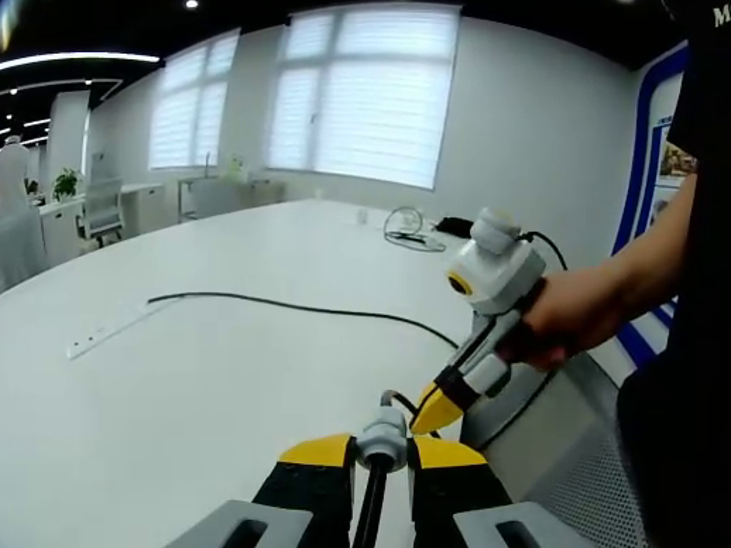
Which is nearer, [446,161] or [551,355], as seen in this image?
[551,355]

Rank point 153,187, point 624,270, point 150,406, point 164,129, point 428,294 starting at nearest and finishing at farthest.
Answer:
point 624,270 → point 150,406 → point 428,294 → point 153,187 → point 164,129

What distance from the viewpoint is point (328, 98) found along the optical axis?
2.475 m

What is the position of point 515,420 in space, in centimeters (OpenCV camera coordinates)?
(17.9, 17.1, 29.0)

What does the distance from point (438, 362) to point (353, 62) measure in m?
2.824

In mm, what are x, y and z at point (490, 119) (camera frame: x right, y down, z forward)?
(968, -1259, 2000)

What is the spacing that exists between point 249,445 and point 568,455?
0.331m

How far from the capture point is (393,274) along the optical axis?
848mm

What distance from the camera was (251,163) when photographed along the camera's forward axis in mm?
2956

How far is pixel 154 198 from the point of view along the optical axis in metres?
2.829

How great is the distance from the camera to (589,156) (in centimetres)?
171.2

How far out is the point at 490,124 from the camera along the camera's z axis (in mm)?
2015

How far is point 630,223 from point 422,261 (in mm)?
1677

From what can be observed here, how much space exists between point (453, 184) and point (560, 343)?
228.9 cm

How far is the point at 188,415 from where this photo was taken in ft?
0.941

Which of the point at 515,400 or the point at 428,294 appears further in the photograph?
the point at 428,294

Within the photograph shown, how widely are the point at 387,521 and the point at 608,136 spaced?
270.2 cm

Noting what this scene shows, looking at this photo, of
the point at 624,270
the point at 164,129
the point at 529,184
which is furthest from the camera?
the point at 164,129

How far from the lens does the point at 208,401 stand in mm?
317

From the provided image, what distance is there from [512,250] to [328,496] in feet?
0.739

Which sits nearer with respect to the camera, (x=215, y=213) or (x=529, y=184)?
(x=215, y=213)

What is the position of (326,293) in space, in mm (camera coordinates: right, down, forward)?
(-88, 42, 668)

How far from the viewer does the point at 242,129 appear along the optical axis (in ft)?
9.504
